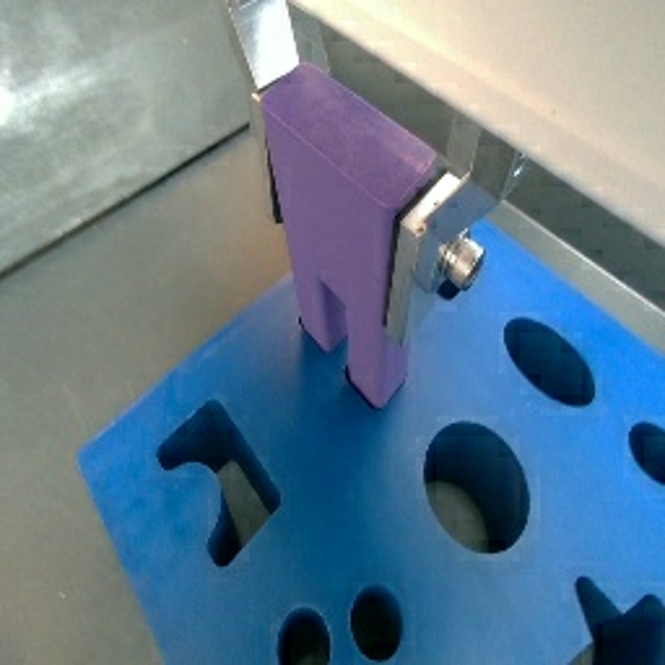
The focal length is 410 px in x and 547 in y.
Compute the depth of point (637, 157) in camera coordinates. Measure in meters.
0.060 m
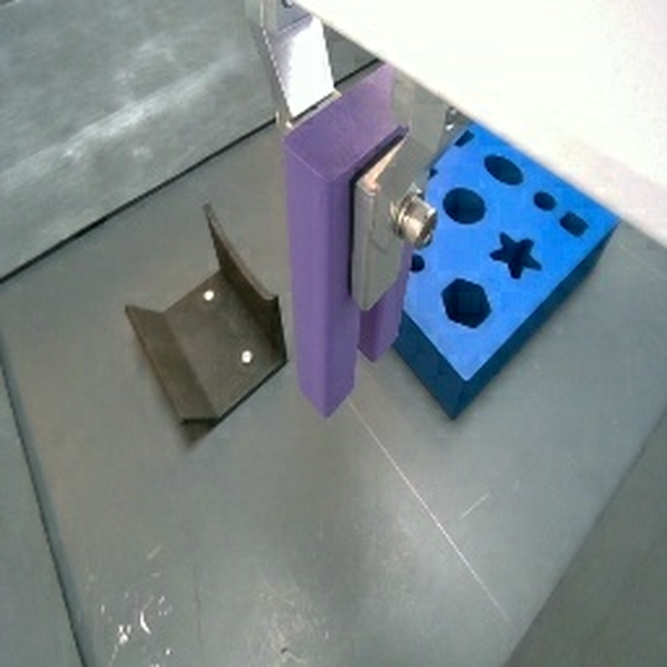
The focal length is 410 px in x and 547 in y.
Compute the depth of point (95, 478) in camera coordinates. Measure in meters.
0.350 m
